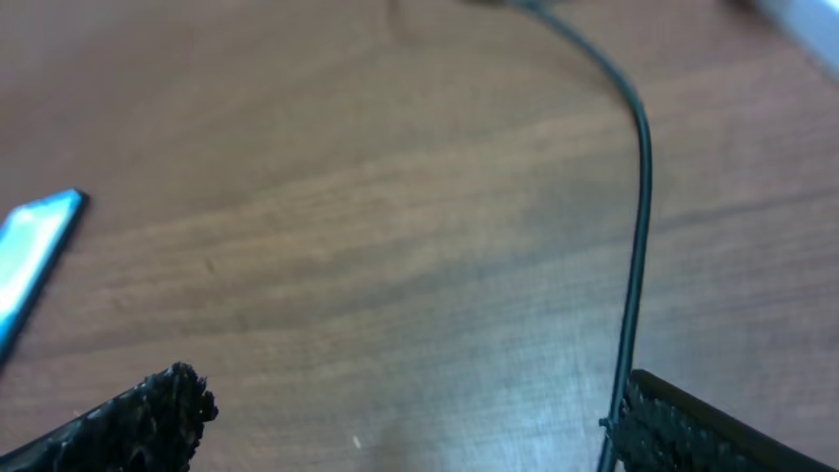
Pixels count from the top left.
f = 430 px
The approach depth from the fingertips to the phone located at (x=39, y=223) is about 21.9 cm.
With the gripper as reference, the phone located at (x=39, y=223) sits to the left.
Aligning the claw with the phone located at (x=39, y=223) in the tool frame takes 28.6 cm left and 5.4 cm down.
